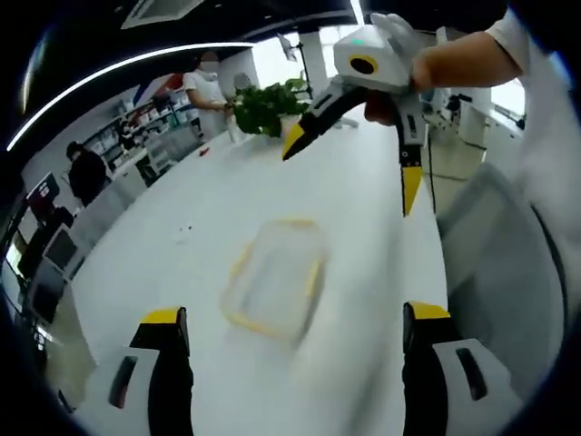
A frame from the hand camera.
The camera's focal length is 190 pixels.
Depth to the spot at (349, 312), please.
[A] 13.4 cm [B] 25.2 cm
B
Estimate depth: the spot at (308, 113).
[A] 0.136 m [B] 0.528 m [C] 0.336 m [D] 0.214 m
D
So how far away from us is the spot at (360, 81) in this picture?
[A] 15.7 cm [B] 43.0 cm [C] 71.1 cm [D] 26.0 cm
A
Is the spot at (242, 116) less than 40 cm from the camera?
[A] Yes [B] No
B
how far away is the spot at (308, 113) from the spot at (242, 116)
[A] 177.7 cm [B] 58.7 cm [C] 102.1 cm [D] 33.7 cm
B
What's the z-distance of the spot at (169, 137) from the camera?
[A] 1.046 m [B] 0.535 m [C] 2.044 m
C
